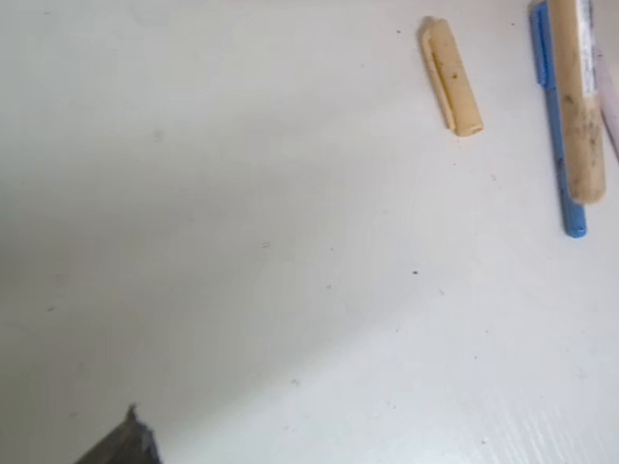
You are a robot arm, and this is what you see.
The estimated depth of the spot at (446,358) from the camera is 22.7 centimeters.
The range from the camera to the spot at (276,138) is 22.0 centimeters.
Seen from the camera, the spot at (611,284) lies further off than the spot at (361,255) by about 4.5 centimeters.
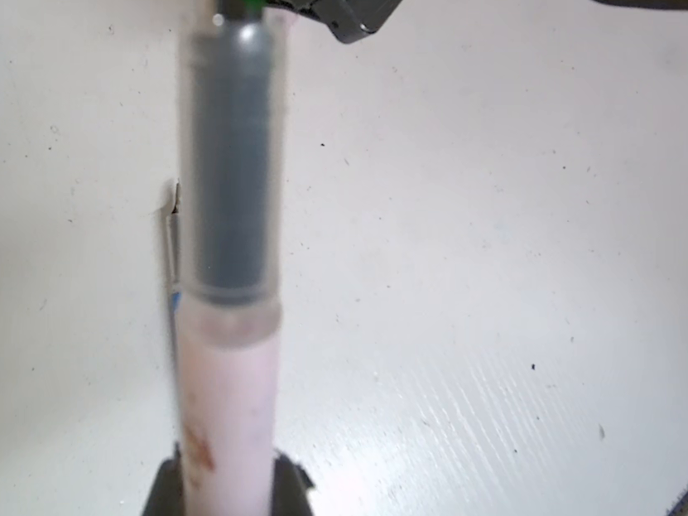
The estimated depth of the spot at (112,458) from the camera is 20.6 centimeters.
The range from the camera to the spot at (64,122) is 21.3 centimeters.
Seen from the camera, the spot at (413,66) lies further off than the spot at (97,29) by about 9.0 centimeters.
